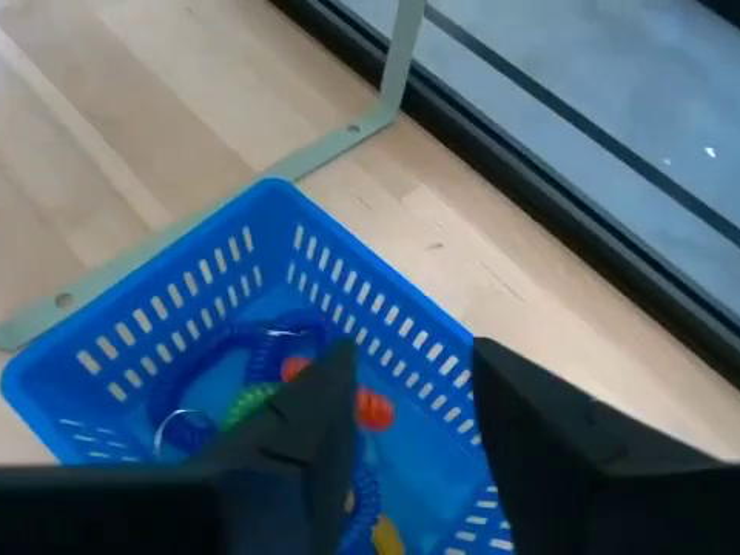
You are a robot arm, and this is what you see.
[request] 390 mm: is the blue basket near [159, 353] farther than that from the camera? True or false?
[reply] false
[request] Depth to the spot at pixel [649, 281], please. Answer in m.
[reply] 0.253
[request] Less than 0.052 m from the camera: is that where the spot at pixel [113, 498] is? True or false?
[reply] true
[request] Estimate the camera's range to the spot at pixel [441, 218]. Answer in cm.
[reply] 26.9
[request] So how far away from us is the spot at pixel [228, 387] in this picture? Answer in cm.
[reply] 20.5
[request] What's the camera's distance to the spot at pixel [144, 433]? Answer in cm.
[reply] 19.0
